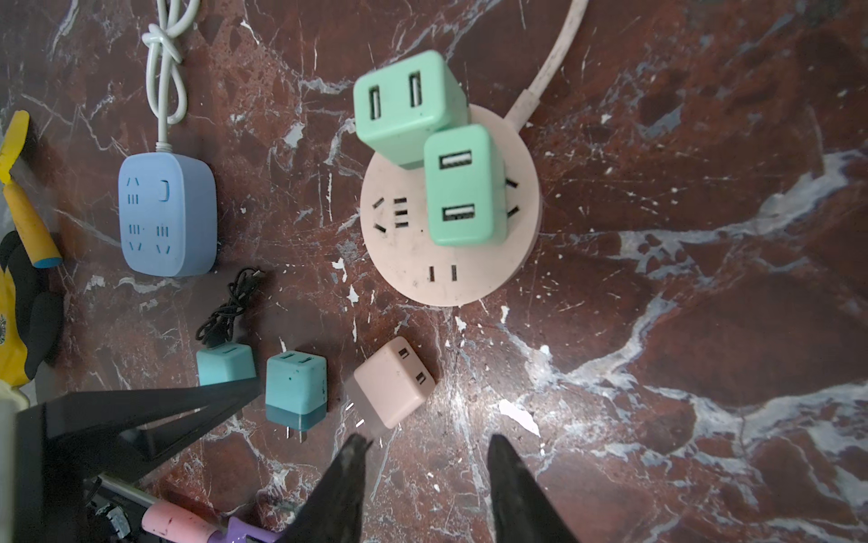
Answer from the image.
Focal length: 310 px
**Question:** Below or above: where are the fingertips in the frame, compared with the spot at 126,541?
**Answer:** above

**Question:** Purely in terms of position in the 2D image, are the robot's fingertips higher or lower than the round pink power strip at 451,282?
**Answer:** lower

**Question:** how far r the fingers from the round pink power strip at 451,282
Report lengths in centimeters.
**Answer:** 8.5

